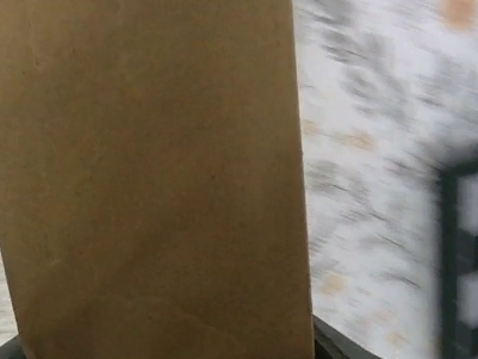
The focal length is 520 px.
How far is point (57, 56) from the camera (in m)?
0.10
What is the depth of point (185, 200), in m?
0.10
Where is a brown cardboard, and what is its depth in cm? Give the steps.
Pixel: (132, 65)
Opposite edges: (4, 258), (305, 238)
Size in the image = sqrt((305 - 4)**2 + (258 - 238)**2) = 302 px
Actual size ~ 6.2 cm
Depth = focal length * actual size / size in the image = 520 * 6.2 / 302 = 10.7 cm
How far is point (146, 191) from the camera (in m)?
0.10
